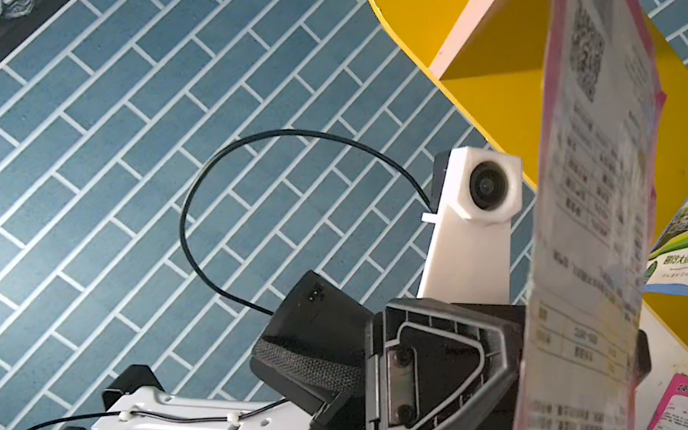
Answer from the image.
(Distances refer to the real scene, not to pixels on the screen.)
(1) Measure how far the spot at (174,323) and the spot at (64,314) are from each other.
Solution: 5.0 in
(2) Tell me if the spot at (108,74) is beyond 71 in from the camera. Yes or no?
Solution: no
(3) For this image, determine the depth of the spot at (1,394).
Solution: 32.0 in
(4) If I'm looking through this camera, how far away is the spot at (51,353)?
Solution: 32.2 in
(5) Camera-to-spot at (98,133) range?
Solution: 33.1 in
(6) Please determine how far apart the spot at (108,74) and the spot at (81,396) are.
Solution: 16.0 in
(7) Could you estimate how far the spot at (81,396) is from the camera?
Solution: 32.2 in
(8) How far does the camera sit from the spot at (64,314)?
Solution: 32.4 in
